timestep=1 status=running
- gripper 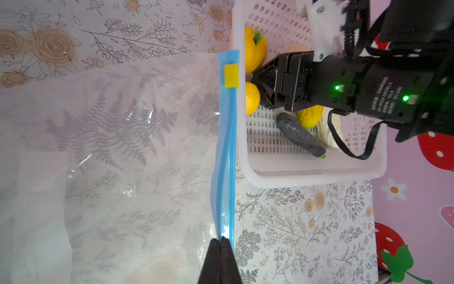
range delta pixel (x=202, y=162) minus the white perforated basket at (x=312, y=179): 3.7 cm.
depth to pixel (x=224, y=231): 10.0 cm.
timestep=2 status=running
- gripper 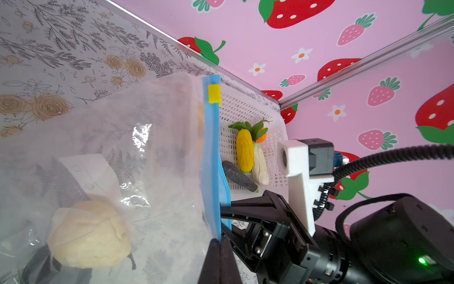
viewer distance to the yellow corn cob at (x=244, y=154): 49.1 cm.
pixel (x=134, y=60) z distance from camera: 38.0 cm.
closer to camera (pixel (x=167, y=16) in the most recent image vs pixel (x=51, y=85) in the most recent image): Pixel (x=51, y=85) in the most recent image.
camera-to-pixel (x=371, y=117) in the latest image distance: 60.8 cm.
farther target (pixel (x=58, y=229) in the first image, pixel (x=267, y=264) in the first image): Pixel (x=267, y=264) in the first image.
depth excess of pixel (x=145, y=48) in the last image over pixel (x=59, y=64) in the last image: 12.1 cm.
